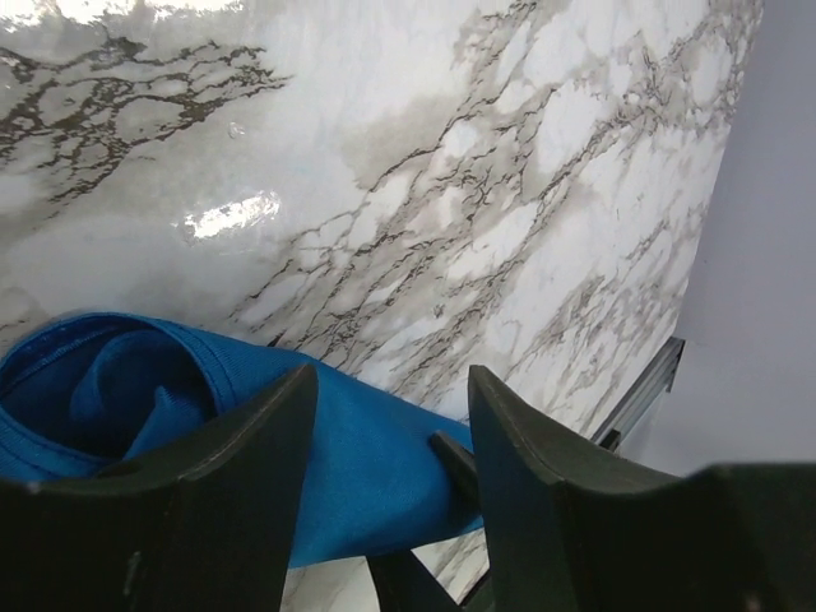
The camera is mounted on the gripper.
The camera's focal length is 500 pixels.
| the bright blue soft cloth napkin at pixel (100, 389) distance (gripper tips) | 3 in. |
